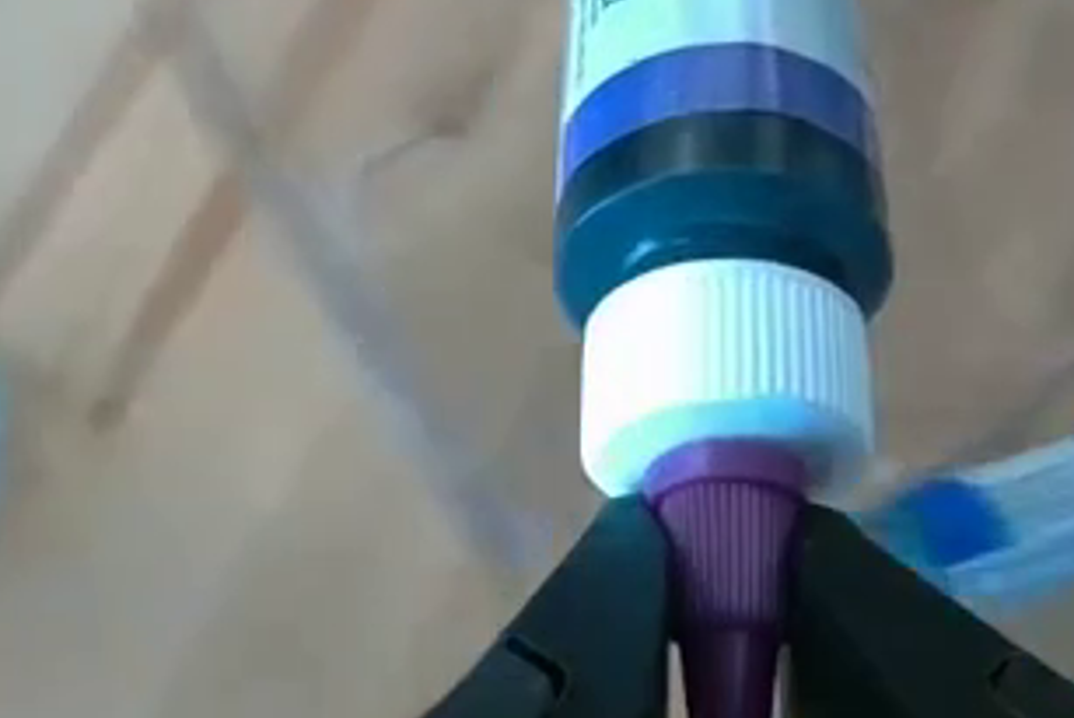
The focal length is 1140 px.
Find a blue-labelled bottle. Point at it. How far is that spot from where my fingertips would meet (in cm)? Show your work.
Where the fingertips would meet: at (750, 564), depth ≈ 11.0 cm
Blue-labelled bottle: at (718, 232), depth ≈ 10.4 cm
Forward = object depth − fingertip depth = 10.4 − 11.0 = -0.6 cm
Right of the fingertips ≈ -0.3 cm
Down from the fingertips ≈ -3.1 cm
Straight-line distance = √(forward² + right² + down²) = √((-0.6)² + (-0.3)² + (-3.1)²) = 3.2 cm
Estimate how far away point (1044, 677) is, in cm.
7.2
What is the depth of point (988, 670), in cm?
7.2
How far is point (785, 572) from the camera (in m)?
0.099
